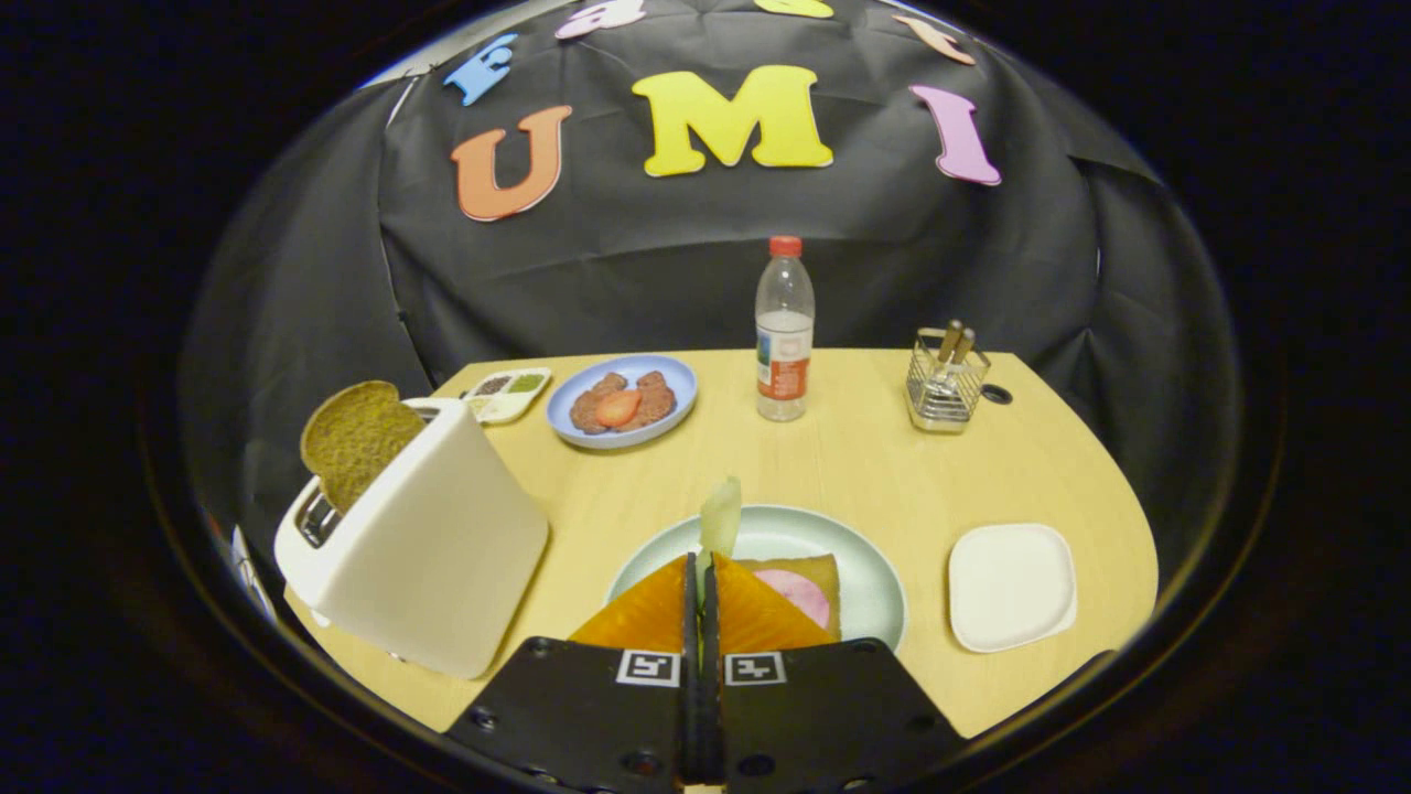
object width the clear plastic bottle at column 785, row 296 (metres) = 0.06
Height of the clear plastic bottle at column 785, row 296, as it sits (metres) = 0.23
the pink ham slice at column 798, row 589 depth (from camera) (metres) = 0.20
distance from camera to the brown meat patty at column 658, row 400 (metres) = 0.45
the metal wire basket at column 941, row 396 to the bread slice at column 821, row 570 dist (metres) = 0.28
